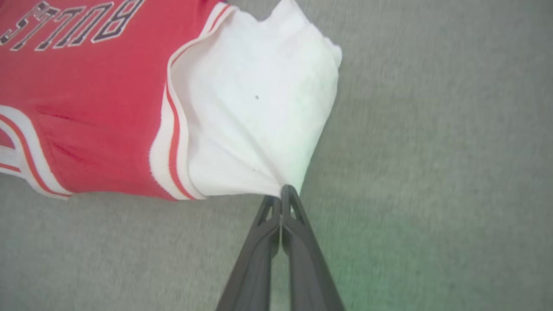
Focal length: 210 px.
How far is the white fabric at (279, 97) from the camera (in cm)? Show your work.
Physical size ≈ 10.4 cm
Edge pixels: (185, 115), (336, 87)
Size in pixels = √((336 − 185)² + (115 − 87)²) = 154 px
Depth = focal length × physical size / size in pixels = 210 × 10.4 / 154 = 14.2 cm
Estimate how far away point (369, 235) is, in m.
0.128
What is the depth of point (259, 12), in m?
0.193
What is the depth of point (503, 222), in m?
0.120
